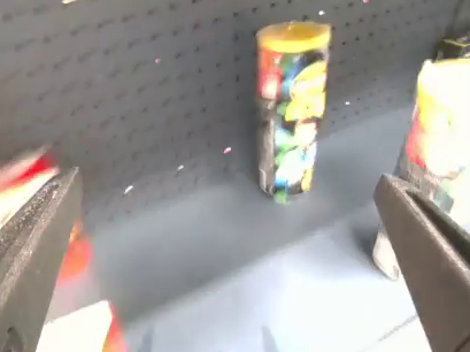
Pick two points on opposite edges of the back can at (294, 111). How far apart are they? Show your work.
True size ≈ 7.2 cm
Edge pixels: (260, 111), (323, 111)
Size in the image = 323 - 260 = 63 px
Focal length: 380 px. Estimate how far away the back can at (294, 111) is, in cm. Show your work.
Distance = focal length · true size / size in the image = 380 · 7.2 / 63 = 43.4 cm
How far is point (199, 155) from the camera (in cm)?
49.7
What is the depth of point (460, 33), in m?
0.632
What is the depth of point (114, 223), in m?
0.490
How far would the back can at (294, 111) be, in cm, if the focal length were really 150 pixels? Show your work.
Distance = focal length · true size / size in the image = 150 · 7.2 / 63 = 17.1 cm
